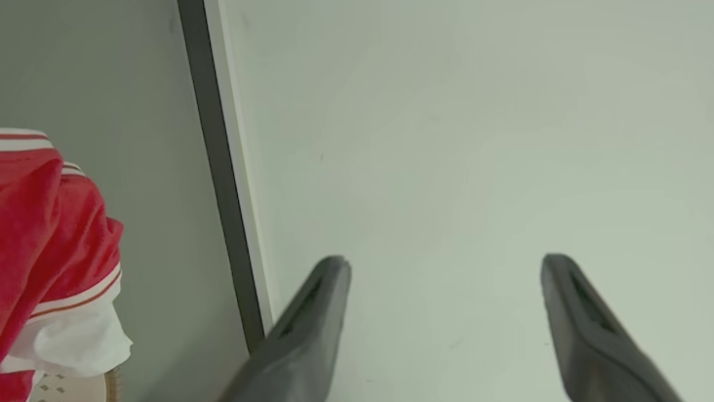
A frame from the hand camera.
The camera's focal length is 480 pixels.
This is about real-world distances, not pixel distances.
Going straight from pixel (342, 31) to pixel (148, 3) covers 26.1 cm.
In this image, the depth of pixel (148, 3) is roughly 70.3 cm.
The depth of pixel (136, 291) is 70.9 cm.
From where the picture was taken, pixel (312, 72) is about 74.6 cm away.
